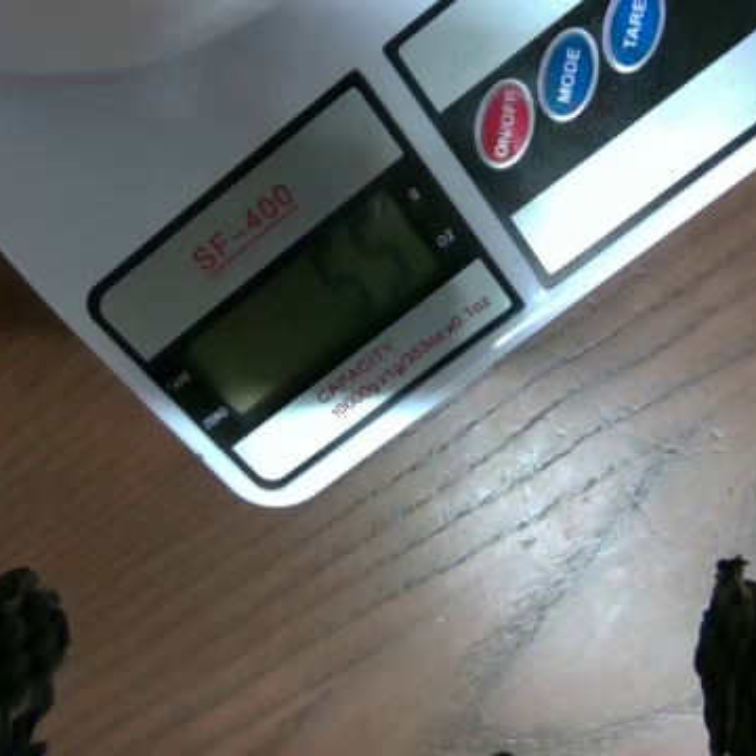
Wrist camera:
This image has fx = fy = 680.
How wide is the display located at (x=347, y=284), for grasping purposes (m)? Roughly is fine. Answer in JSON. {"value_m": 0.02}
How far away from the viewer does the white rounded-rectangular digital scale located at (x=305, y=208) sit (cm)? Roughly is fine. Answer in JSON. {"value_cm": 13}
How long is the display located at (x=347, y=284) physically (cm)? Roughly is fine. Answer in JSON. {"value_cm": 5}
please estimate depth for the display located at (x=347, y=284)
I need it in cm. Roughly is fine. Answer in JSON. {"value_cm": 14}
